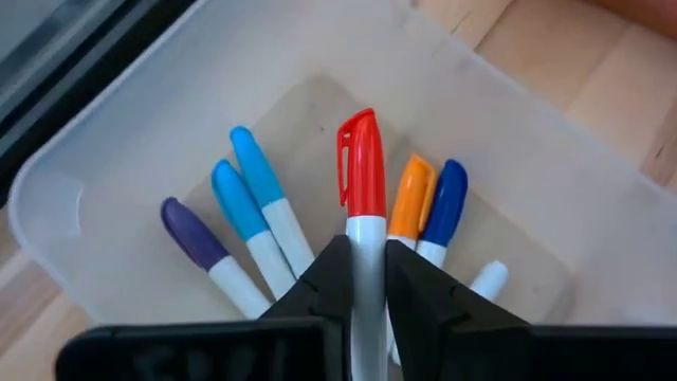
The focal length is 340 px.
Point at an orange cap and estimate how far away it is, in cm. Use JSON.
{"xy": [417, 180], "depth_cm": 15.1}
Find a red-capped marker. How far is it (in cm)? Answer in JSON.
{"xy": [363, 192], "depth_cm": 10.4}
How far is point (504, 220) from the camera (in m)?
0.153
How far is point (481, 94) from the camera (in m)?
0.164
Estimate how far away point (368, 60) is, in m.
0.169
